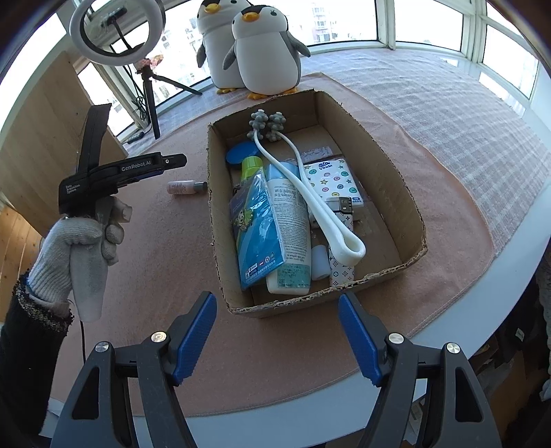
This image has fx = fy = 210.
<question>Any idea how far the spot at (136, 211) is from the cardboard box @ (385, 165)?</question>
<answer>38.6 centimeters</answer>
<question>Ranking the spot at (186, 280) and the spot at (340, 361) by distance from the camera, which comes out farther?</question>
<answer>The spot at (186, 280)</answer>
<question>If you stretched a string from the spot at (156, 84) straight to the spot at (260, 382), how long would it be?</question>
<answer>71.9 centimeters</answer>
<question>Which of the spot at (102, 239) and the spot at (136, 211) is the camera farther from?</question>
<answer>The spot at (136, 211)</answer>
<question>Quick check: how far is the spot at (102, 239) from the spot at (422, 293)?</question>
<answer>35.2 centimeters</answer>
